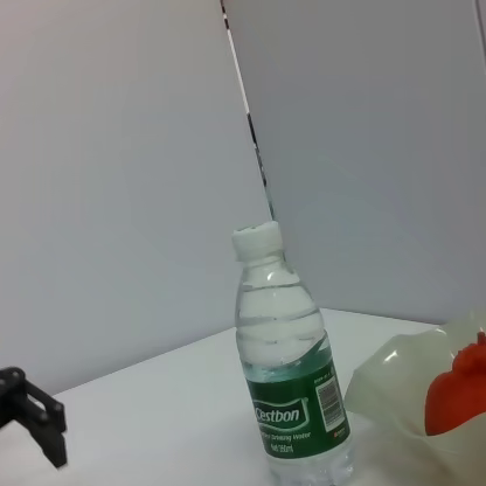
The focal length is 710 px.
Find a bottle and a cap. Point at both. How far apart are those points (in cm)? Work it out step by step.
Bottle: pixel (283, 339), depth: about 44.3 cm
Cap: pixel (255, 242), depth: about 43.8 cm
Difference in the image plane: about 6.3 cm
Depth difference = 44.3 - 43.8 = 0.5 cm
Distance = sqrt(difference in the image plane^2 + depth difference^2) = sqrt(6.3^2 + 0.5^2) = 6.3 cm
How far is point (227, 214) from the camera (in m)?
0.958
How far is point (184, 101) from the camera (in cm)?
91.8
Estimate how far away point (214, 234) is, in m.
0.953
